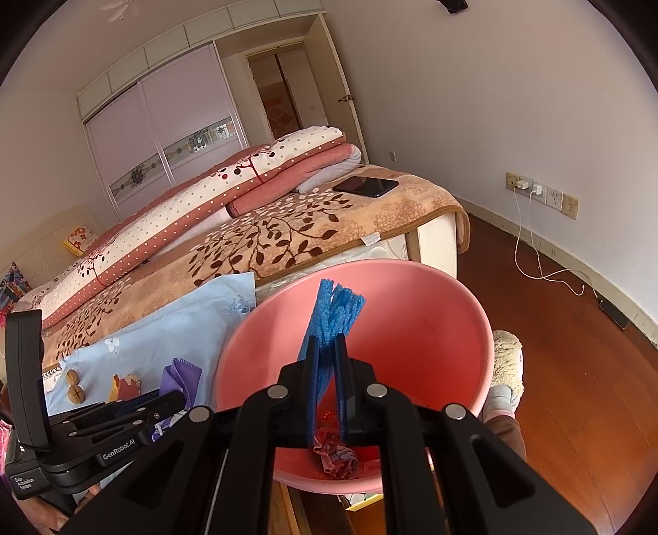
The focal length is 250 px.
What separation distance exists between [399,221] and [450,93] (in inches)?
47.81

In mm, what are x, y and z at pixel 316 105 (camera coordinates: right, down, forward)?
(-144, -2431, 2932)

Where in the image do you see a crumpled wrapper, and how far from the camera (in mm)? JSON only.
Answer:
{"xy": [335, 452], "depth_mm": 258}

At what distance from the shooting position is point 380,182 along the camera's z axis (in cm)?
51.1

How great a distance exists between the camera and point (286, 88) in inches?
107.12

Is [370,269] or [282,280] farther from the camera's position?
[282,280]

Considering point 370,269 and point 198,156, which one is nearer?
point 370,269

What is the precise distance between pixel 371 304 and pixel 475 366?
0.480ft

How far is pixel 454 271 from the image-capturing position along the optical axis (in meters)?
0.537

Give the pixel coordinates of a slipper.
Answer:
[508,362]

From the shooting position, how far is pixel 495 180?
40.64 inches

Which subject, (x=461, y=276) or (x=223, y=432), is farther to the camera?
(x=461, y=276)

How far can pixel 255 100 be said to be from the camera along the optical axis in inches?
95.81

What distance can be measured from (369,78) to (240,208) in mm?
1941

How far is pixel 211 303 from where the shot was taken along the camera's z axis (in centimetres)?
34.6

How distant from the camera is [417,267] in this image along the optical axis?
0.234 meters

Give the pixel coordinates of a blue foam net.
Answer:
(337, 312)

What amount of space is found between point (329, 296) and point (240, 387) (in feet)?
0.451

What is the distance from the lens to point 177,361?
0.685 ft

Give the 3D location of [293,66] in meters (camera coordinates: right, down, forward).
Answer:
(-0.464, -2.923, 2.552)
